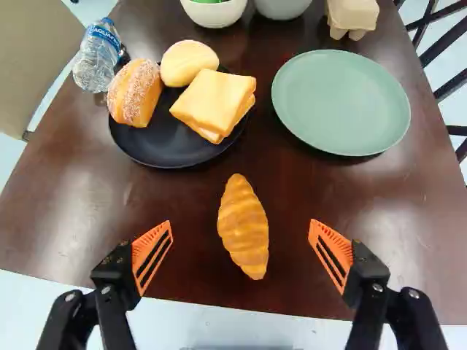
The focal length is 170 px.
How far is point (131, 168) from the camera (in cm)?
29.2
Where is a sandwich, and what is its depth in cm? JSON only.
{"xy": [214, 103], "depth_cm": 28.1}
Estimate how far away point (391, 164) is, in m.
0.291
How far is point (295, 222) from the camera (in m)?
0.260
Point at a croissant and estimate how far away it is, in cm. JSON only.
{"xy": [244, 227], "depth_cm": 21.5}
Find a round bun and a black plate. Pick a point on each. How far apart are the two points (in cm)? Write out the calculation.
Round bun: at (189, 63), depth ≈ 30.5 cm
Black plate: at (176, 138), depth ≈ 31.1 cm
Gap in the image plane ≈ 13.3 cm
Depth gap = 31.1 - 30.5 = 0.6 cm
Distance = sqrt(gap in the image plane^2 + depth gap^2) = sqrt(13.3^2 + 0.6^2) = 13.3 cm
